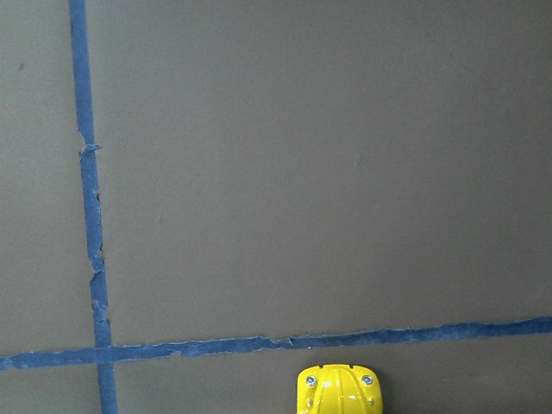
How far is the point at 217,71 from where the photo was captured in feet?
0.81

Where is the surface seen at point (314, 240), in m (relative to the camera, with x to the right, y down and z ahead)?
(0.023, 0.019, 0.242)

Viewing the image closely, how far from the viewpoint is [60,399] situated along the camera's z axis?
247 millimetres

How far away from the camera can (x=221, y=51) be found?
24.6cm

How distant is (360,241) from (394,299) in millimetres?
40

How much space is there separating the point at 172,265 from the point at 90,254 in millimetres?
51

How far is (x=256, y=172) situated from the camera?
0.801 ft

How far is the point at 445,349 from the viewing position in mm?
239

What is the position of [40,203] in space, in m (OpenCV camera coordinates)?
(-0.146, -0.004, 0.249)

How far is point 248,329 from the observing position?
244 millimetres

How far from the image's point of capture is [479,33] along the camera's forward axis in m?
0.24

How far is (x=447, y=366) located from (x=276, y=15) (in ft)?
0.77

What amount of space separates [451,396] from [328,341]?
0.263 feet

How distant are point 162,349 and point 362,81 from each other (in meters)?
0.20

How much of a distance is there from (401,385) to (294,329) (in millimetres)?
72

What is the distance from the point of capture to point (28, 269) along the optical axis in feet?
0.82

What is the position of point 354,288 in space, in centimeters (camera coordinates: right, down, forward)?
(4.7, 4.8, 24.1)

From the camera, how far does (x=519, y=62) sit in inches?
9.41
